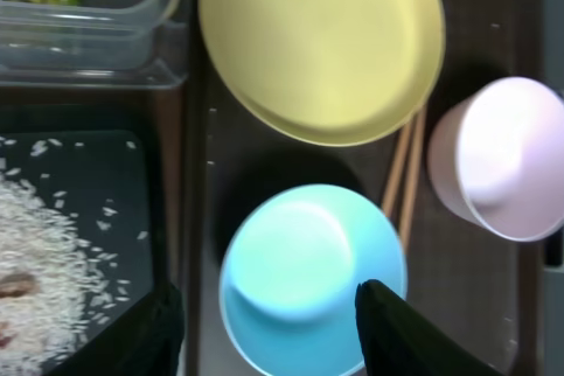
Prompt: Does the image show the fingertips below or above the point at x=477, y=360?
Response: Above

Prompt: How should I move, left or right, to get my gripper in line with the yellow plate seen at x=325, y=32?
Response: Right!

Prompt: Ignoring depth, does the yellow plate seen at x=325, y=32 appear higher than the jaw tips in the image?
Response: Yes

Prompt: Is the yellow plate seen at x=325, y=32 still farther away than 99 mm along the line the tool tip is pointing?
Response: yes

